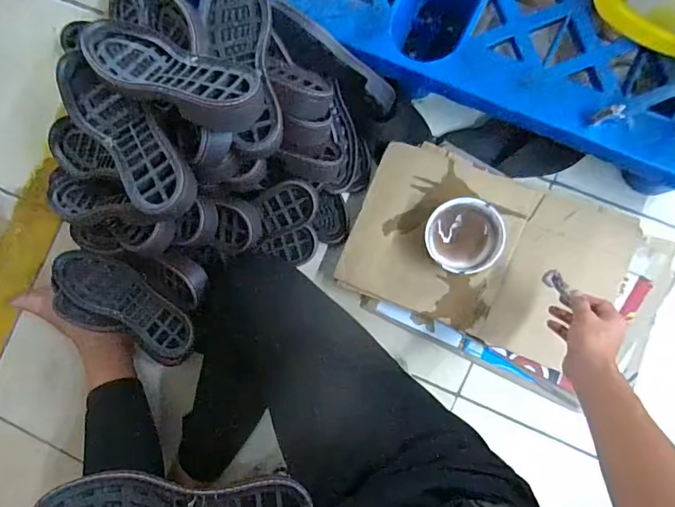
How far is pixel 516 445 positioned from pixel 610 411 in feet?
1.010

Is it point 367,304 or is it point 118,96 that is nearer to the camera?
point 118,96

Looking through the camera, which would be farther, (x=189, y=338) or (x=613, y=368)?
(x=189, y=338)

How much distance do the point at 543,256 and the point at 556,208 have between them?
0.256 feet

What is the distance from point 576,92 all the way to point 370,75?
29.7 cm

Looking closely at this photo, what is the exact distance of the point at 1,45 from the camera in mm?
916

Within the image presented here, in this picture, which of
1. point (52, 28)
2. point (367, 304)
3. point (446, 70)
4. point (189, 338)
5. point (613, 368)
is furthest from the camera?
point (52, 28)

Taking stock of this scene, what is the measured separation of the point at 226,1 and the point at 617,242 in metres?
0.670

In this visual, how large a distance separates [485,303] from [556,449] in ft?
0.856

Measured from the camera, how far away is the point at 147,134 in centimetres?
53.1

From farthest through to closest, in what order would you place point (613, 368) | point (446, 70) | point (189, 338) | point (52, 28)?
point (52, 28) → point (446, 70) → point (189, 338) → point (613, 368)

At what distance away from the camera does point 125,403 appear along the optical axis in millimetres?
721

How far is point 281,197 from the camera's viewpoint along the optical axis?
26.98 inches

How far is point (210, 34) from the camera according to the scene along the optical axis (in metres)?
0.595

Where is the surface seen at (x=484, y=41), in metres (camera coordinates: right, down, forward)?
(0.210, -0.307, 0.739)

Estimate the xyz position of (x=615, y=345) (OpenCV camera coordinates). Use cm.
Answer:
(32.0, 11.1, 56.8)

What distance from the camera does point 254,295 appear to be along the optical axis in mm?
682

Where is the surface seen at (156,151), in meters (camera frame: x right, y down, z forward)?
(-0.209, -0.114, 0.522)

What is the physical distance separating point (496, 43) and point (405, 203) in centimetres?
26.3

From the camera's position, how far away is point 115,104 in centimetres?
55.5

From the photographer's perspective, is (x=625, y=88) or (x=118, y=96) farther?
(x=625, y=88)

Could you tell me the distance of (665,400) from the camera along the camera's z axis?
2.581ft

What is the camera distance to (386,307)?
79.9 centimetres
